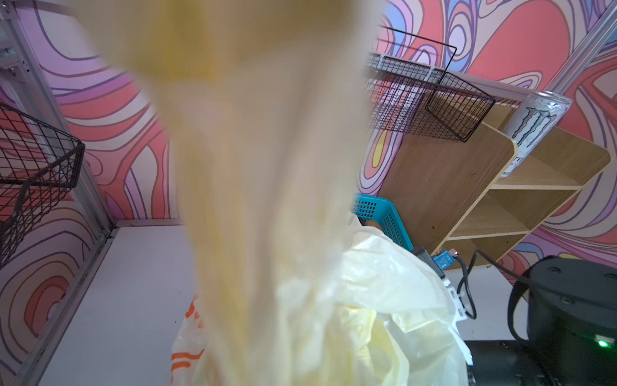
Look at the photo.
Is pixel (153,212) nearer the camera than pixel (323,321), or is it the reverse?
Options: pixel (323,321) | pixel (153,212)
pixel (323,321)
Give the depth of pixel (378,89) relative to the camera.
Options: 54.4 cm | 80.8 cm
54.4 cm
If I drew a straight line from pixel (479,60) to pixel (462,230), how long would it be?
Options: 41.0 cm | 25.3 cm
41.0 cm
